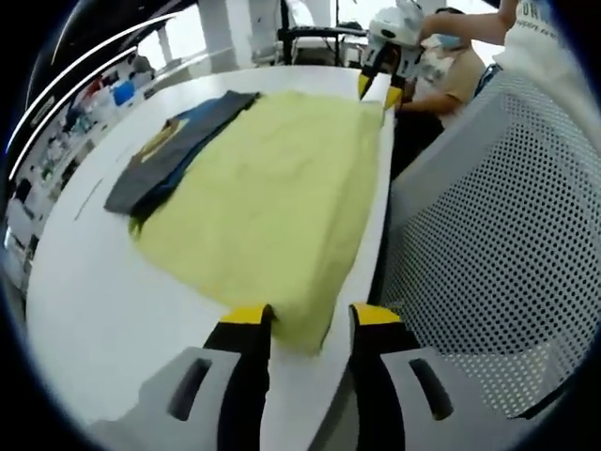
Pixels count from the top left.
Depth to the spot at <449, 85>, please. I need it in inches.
~21 inches
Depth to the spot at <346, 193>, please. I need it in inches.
~7 inches
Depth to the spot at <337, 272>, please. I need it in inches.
~5 inches
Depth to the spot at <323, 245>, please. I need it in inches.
~6 inches
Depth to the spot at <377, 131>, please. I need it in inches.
~10 inches
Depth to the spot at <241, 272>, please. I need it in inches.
~6 inches
